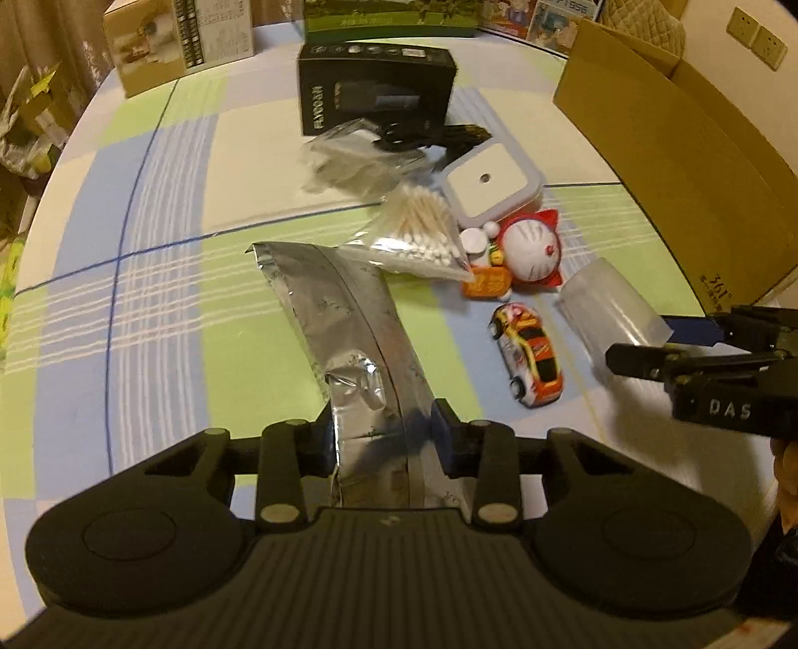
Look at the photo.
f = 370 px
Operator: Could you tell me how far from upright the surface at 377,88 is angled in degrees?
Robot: 5
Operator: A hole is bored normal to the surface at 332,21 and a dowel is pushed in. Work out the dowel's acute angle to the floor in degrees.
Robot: 1
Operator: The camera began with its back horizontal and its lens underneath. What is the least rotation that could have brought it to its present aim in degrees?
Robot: 27
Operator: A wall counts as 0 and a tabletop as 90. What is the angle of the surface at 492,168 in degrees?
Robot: 49
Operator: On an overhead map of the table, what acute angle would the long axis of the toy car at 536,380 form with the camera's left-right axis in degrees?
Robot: 75
